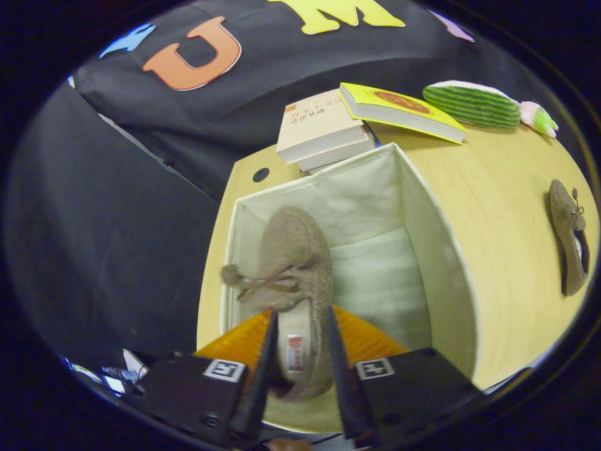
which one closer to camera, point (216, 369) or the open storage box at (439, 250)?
point (216, 369)
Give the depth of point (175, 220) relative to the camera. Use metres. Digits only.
0.755
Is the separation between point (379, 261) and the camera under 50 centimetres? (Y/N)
Y
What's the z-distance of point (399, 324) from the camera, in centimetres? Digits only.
20.2
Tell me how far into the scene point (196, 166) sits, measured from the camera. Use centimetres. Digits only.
74.6
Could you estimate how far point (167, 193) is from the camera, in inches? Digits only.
28.5
